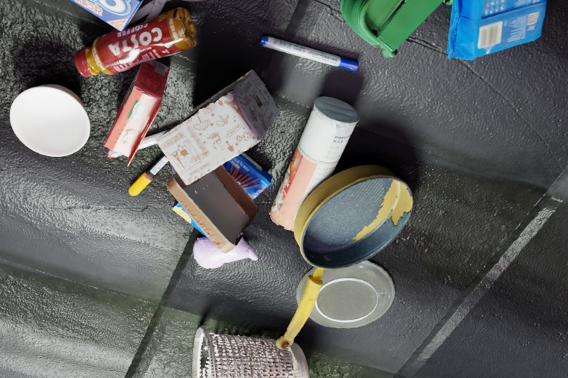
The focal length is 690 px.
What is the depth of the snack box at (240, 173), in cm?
112.3
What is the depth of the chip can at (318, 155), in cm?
106.3
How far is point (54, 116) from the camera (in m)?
1.003
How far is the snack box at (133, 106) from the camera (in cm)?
99.0
